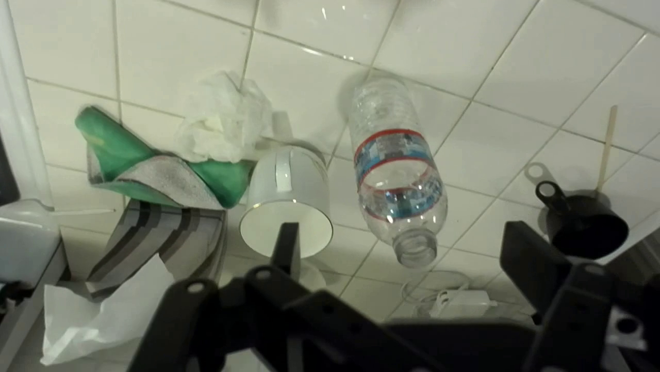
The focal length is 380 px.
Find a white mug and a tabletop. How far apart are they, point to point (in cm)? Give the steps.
White mug: pixel (289, 192), depth ≈ 33.1 cm
Tabletop: pixel (315, 67), depth ≈ 35.6 cm
Offset across the image ≈ 12.0 cm
Depth offset = 35.6 - 33.1 = 2.5 cm
Straight-line distance = √(offset across the image² + depth offset²) = √(12.0² + 2.5²) = 12.3 cm
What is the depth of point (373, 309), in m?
0.673
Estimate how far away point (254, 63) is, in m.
0.351
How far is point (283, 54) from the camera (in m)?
0.346
